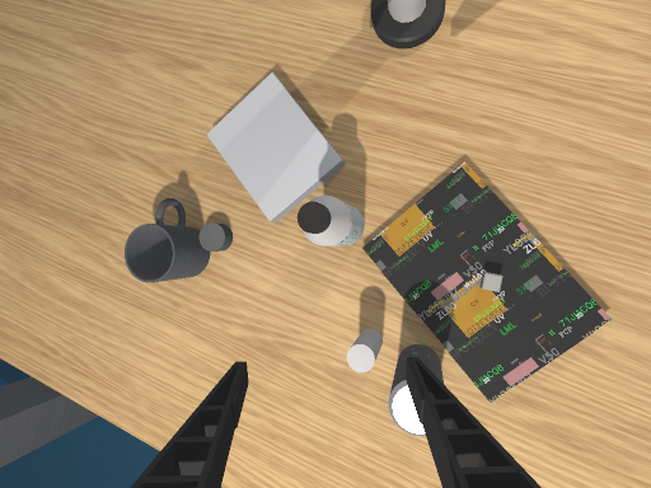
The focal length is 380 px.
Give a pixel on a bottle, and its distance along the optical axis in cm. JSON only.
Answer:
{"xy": [332, 221], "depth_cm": 37.2}

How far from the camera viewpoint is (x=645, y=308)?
16.42 inches

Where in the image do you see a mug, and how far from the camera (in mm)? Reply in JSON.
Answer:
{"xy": [158, 250], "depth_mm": 549}

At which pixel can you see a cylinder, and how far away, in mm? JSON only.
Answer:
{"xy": [365, 351], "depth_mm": 413}

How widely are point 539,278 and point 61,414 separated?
1.575 metres

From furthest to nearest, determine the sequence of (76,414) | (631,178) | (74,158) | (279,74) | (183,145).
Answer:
(76,414), (74,158), (183,145), (279,74), (631,178)

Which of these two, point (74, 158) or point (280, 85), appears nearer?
point (280, 85)

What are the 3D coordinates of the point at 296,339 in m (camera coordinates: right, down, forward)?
(-0.039, 0.130, 0.517)

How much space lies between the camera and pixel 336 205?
15.17 inches

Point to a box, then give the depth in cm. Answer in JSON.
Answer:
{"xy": [275, 149], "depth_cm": 50.0}

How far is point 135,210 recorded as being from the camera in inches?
22.96

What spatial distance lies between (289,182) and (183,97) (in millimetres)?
223

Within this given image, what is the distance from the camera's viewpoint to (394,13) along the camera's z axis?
1.481 ft

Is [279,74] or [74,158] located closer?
[279,74]

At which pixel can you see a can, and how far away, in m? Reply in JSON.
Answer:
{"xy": [401, 392], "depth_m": 0.351}

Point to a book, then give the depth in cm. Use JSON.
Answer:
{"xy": [450, 294], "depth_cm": 45.3}

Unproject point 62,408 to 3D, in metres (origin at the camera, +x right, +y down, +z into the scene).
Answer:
(-0.914, 0.573, 1.326)

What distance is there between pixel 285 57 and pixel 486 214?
33.7 cm

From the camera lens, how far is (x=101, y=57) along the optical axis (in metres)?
0.600

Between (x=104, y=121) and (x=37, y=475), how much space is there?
1.838 meters

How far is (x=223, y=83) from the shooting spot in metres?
0.546

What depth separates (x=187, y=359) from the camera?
1.836 feet

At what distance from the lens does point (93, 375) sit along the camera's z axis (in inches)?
23.70
